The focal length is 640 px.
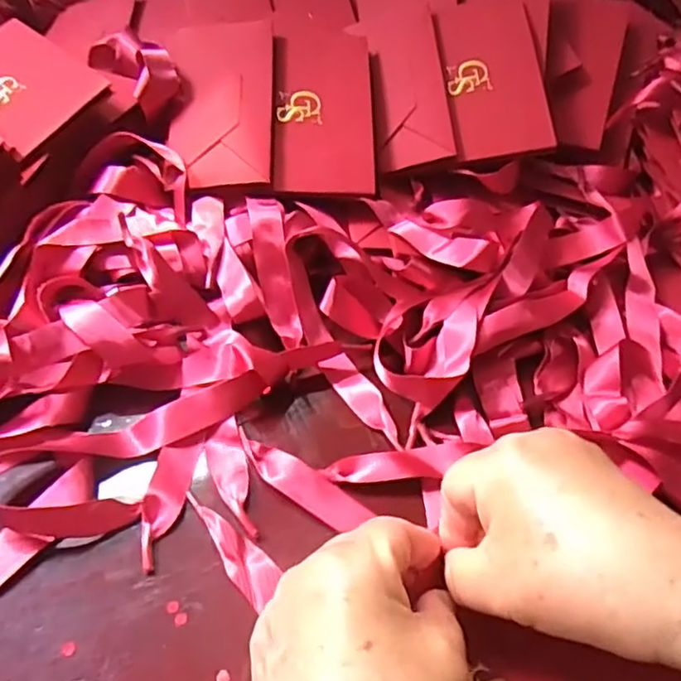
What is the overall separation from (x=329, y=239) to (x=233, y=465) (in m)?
0.16

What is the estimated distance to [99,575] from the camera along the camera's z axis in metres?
0.29

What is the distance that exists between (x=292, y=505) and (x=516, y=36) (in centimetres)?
39.2

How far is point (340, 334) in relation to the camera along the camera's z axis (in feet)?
1.34

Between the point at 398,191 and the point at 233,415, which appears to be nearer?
the point at 233,415

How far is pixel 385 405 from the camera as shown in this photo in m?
0.37

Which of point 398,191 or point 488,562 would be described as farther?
point 398,191

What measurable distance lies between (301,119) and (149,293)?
0.17 metres

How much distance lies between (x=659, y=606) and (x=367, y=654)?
0.09 m

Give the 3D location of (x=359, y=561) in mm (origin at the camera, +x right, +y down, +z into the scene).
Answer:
(7, 78, 226)

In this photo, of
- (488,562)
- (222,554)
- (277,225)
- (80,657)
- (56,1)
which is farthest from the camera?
(56,1)

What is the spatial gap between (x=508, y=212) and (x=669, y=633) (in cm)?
32.9

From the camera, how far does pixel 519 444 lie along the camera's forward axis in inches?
9.74

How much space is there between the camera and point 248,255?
0.40 metres

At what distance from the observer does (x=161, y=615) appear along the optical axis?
0.28m

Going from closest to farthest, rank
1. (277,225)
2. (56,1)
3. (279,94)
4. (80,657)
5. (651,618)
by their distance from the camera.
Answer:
1. (651,618)
2. (80,657)
3. (277,225)
4. (279,94)
5. (56,1)

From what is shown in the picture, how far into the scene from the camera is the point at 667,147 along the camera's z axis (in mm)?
479

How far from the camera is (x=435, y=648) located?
0.22 meters

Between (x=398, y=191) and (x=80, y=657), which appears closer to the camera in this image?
(x=80, y=657)

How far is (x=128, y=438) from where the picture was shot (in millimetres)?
335

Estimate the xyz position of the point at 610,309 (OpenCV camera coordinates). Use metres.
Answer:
(0.176, -0.020, 0.414)

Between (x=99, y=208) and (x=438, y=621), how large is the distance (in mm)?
313

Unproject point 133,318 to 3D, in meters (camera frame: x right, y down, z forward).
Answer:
(-0.121, -0.013, 0.372)
